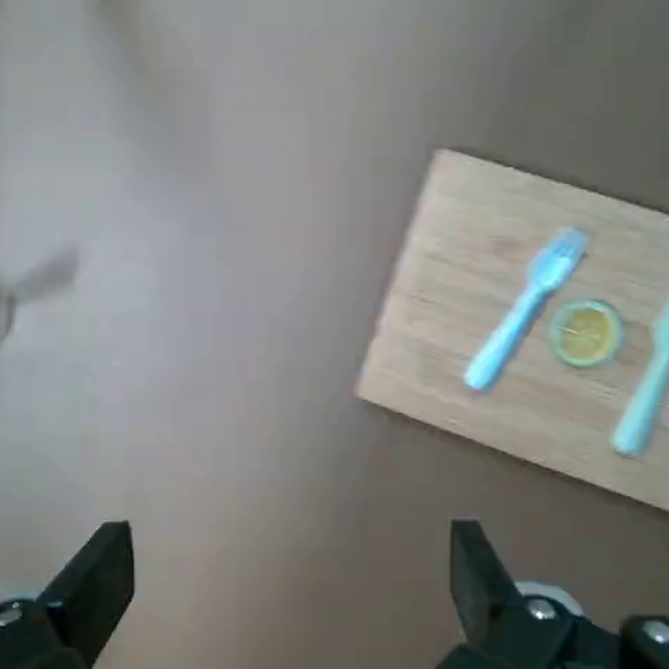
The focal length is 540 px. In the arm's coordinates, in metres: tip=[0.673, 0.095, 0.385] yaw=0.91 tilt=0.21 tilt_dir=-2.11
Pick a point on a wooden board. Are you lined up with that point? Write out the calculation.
Wooden board: pixel (491, 265)
Where the gripper would land: (398, 339)
Gap right in the picture ≈ 0.082 m
Gap up in the picture ≈ 0.069 m
Picture right, in the arm's axes = (cos(yaw), sin(yaw)) = (cos(0.91), sin(0.91)) = (0.614, 0.790)
Picture up, in the arm's axes = (-sin(yaw), cos(yaw)) = (-0.790, 0.614)
Move = gap right × picture right + gap up × picture up = 0.082 × (0.614, 0.790) + 0.069 × (-0.790, 0.614) = (-0.004, 0.107) m
Goal = tip + move = (0.673, 0.095) + (-0.004, 0.107) = (0.669, 0.202) m
Length of the move = √((-0.004)² + 0.107²) = 0.107 m
Lined up (within 0.02 m)? 0.107 ≥ 0.02, so no
